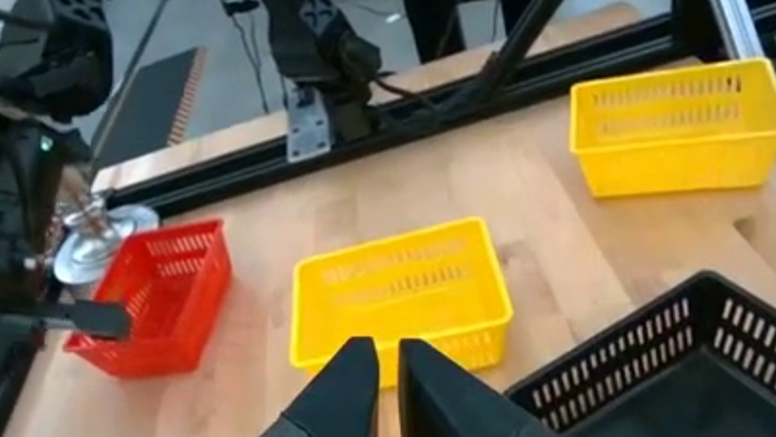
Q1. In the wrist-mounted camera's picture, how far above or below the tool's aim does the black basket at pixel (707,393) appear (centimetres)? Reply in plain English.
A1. I'd say 14.6 cm down.

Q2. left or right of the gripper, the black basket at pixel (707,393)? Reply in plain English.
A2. Confirmed: right.

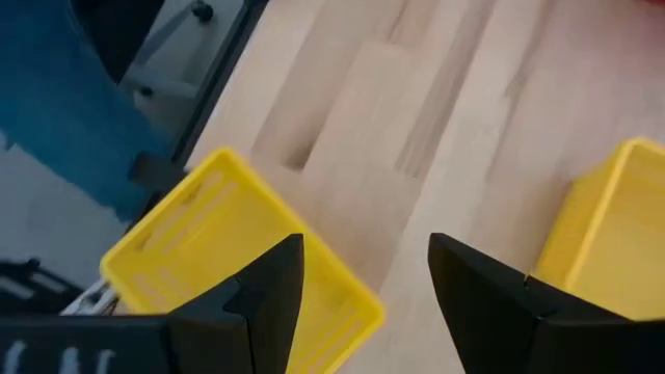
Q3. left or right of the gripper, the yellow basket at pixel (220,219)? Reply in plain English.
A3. Confirmed: left.

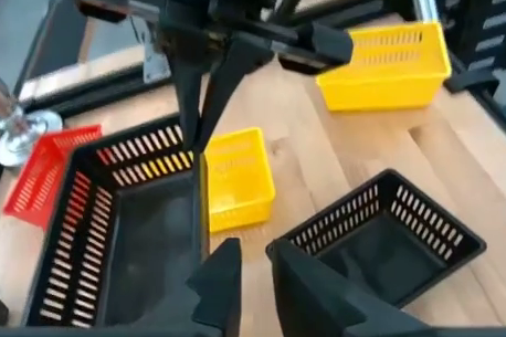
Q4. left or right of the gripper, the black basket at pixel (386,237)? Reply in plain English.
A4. Confirmed: right.

